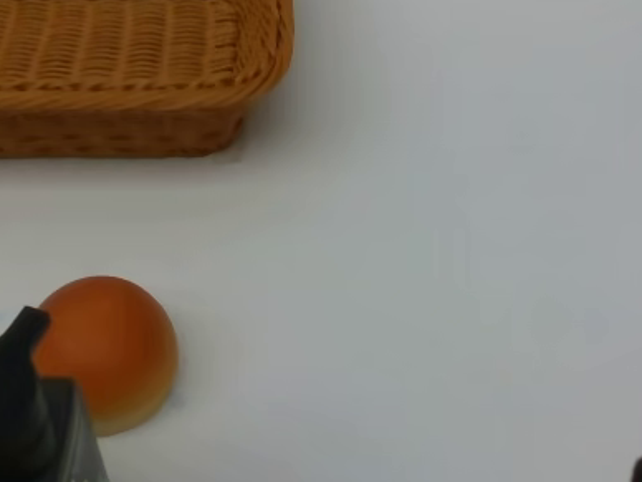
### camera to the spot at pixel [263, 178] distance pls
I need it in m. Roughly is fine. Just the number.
0.54

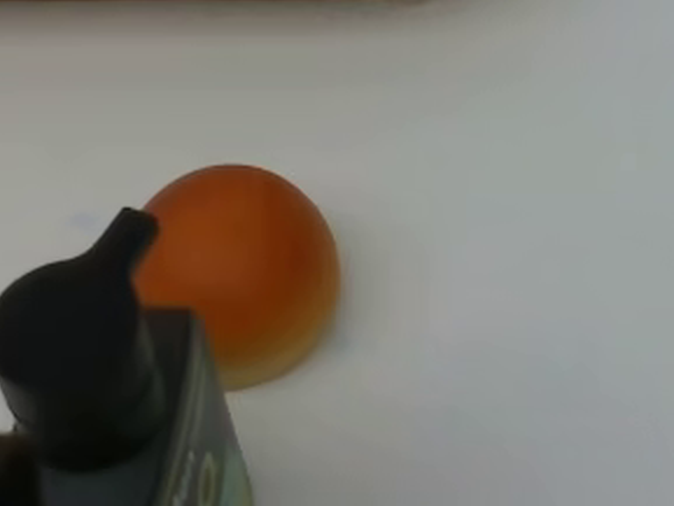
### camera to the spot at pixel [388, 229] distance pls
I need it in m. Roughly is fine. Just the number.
0.47

